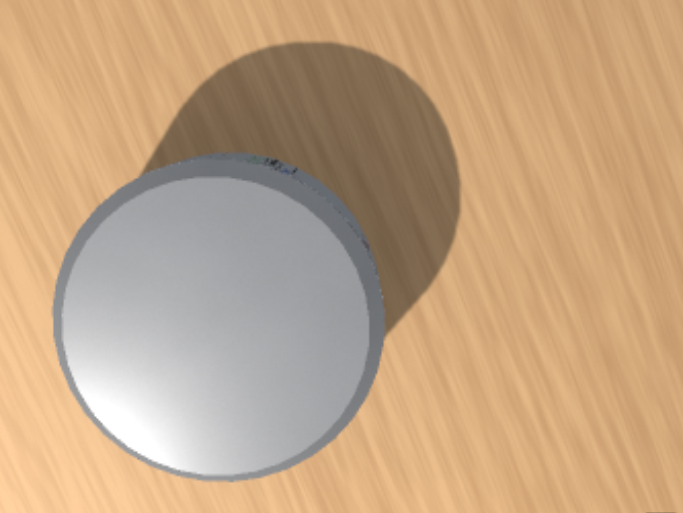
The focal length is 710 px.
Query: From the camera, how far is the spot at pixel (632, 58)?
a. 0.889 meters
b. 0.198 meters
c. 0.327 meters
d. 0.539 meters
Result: b. 0.198 meters
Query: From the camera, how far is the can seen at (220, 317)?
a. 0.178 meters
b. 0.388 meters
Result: a. 0.178 meters
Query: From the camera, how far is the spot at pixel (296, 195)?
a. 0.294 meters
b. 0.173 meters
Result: b. 0.173 meters
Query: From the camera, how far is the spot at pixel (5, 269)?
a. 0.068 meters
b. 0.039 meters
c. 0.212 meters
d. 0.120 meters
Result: c. 0.212 meters
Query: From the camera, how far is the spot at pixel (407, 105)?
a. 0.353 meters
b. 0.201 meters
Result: b. 0.201 meters
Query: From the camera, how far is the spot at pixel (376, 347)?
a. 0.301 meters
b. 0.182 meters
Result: b. 0.182 meters
